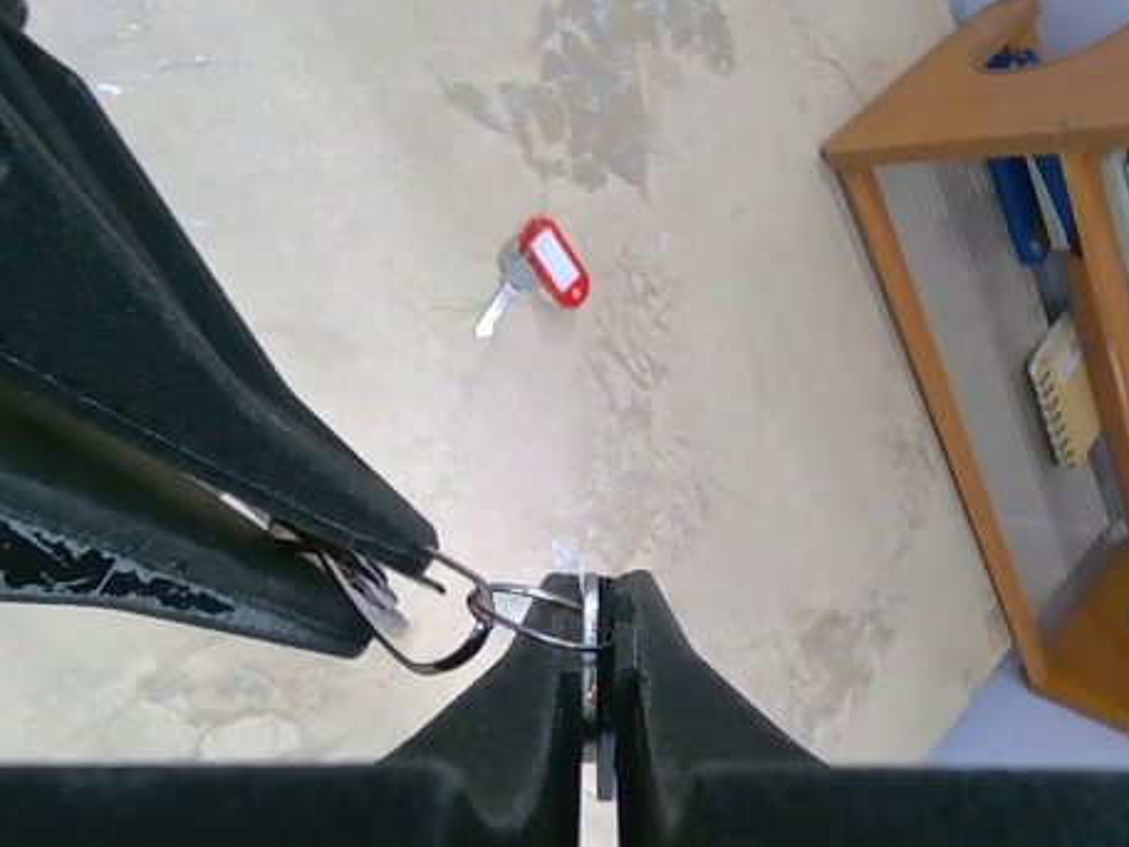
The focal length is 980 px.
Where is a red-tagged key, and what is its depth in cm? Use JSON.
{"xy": [550, 253], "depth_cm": 47.6}
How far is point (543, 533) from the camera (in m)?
0.506
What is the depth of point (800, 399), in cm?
59.5
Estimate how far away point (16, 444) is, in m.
0.086
